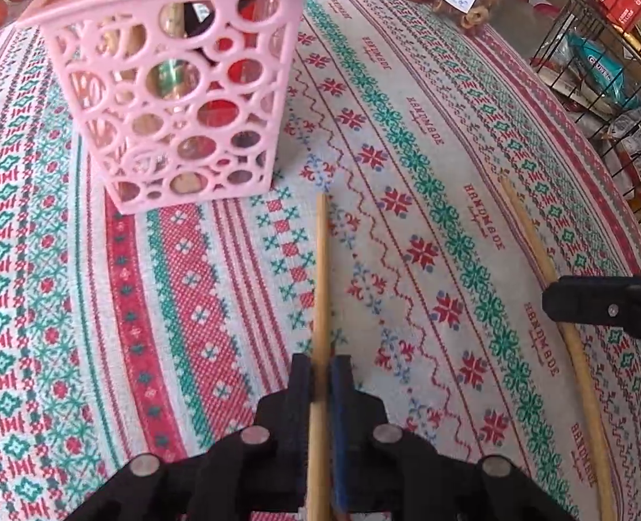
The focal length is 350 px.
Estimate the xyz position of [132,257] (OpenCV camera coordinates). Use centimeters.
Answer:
(-7.5, -0.2, 12.7)

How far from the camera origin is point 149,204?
0.134 metres

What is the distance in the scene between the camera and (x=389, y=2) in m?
0.266

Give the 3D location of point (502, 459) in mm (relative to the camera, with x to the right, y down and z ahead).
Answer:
(40, 43, 61)

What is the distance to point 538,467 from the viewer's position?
0.120 metres

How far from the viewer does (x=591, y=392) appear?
13.5 cm

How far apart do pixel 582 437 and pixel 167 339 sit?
0.201m

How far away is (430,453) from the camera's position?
66 millimetres

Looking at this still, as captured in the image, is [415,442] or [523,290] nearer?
[415,442]

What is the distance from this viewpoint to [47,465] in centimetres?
8.6

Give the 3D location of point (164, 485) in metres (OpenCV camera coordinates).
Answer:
(-0.033, 0.047, 0.059)

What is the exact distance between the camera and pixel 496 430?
125mm

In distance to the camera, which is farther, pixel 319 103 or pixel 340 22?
pixel 340 22

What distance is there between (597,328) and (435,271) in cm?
11.8

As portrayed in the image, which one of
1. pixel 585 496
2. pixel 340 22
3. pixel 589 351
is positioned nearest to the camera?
pixel 585 496

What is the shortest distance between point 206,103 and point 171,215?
5.6 cm

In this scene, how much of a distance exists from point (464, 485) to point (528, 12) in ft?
7.843

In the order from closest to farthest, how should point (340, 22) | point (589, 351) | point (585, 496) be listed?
point (585, 496) → point (589, 351) → point (340, 22)

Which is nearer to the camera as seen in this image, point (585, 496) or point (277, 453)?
point (277, 453)

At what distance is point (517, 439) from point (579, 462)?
0.164ft

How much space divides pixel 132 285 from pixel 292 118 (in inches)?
4.45

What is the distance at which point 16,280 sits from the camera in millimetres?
111

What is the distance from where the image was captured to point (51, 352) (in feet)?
0.343
